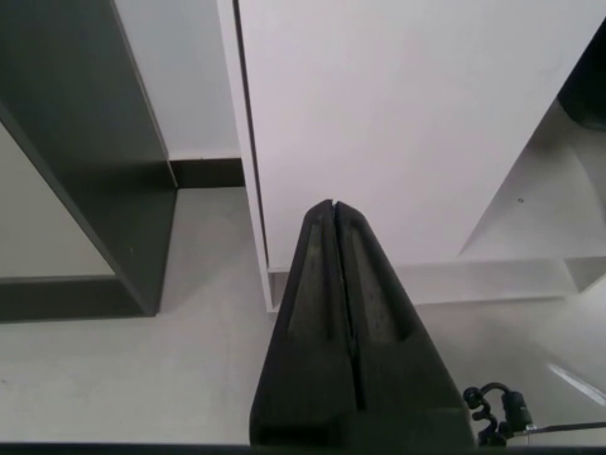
- depth at pixel (x=143, y=101): 535mm.
- distance camera to pixel (x=1, y=244): 399mm.
- depth to pixel (x=537, y=156): 563mm.
- pixel (x=471, y=316) behind pixel (x=306, y=81) (depth): 299mm.
- lens-to-pixel (x=474, y=319) distance: 572mm.
